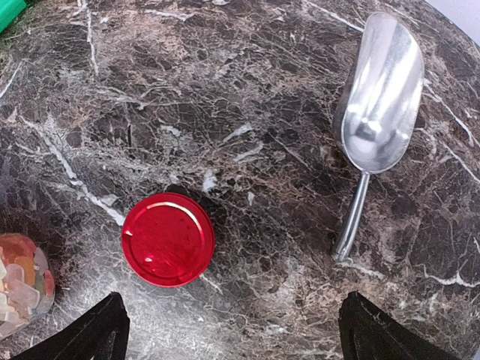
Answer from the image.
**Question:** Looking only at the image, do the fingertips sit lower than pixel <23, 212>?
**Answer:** yes

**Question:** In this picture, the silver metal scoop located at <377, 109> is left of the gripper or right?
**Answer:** right

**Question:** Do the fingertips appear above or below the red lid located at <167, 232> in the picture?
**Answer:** below

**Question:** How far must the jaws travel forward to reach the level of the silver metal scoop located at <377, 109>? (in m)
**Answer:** 0.090 metres

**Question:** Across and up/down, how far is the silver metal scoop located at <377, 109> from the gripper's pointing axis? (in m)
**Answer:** right 0.094 metres, up 0.066 metres

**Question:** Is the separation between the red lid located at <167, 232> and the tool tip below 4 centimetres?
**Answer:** no

